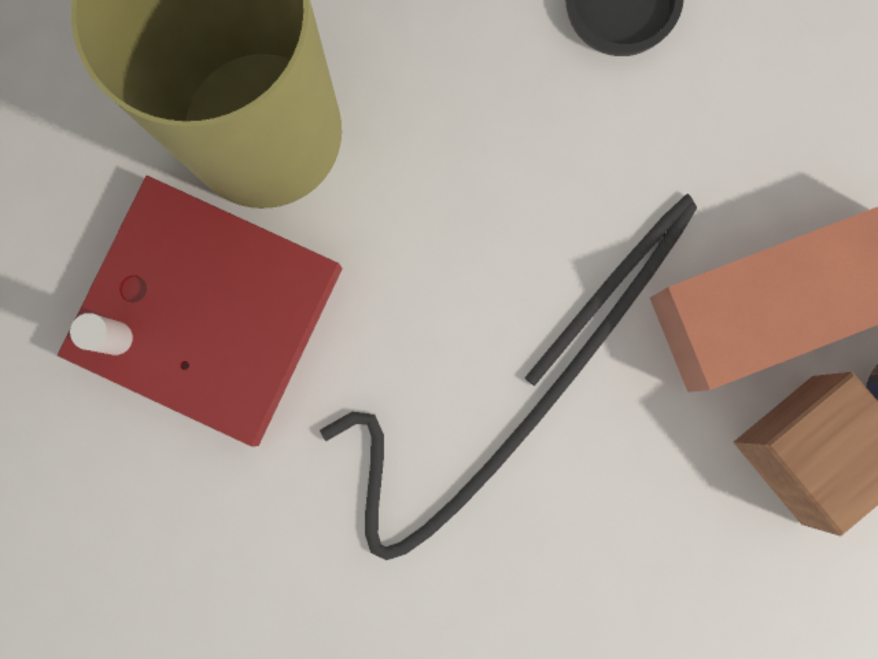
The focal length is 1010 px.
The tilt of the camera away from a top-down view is 5°.
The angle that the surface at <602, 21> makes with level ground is 0°.
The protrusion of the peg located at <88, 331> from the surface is 1.4 inches.
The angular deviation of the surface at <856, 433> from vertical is 90°.
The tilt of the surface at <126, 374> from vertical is 90°.
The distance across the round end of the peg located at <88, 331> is 0.6 inches.
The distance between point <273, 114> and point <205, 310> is 5.1 inches.
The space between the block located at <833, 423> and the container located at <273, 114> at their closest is 8.8 inches.
